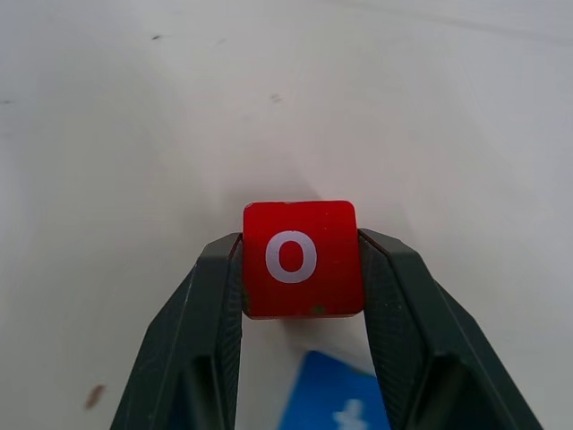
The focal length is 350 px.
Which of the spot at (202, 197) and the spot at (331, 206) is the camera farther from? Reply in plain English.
That's the spot at (202, 197).
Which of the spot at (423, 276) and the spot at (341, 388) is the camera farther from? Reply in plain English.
That's the spot at (341, 388).
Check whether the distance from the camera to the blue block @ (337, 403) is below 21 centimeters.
Yep
